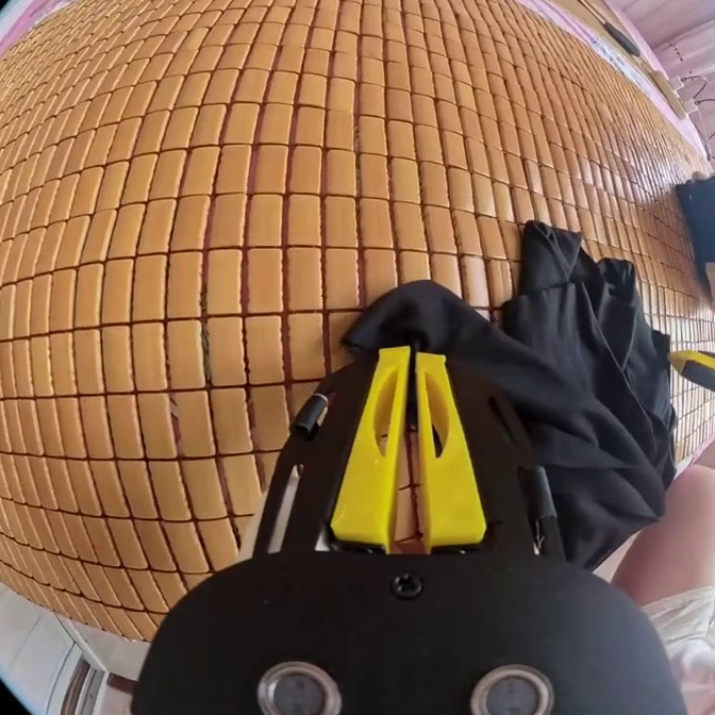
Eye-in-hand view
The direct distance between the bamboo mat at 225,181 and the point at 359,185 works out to 9 cm.
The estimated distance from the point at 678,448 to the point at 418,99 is 56 cm.
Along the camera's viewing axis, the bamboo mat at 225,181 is 16 cm out.
